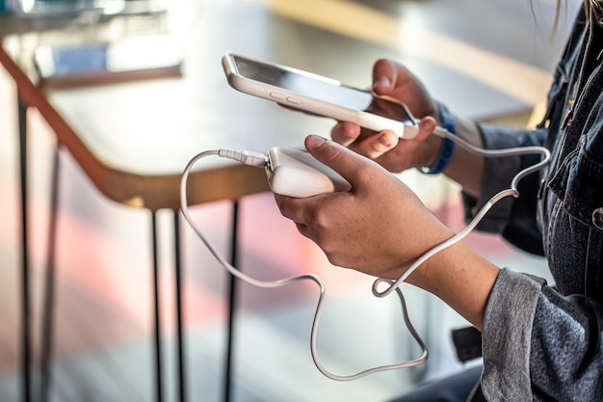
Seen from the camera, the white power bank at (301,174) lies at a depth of 0.86 metres.
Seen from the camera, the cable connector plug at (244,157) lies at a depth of 0.90 metres.
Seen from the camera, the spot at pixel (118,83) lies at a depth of 1.20 metres.
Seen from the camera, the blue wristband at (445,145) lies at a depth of 1.05 metres.
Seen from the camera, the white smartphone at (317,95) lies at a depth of 0.97 metres.
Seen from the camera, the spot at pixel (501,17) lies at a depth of 1.45 metres.
